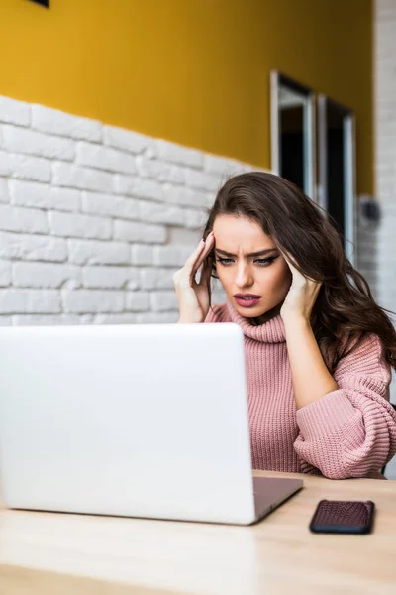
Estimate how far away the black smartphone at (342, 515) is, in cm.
108.4
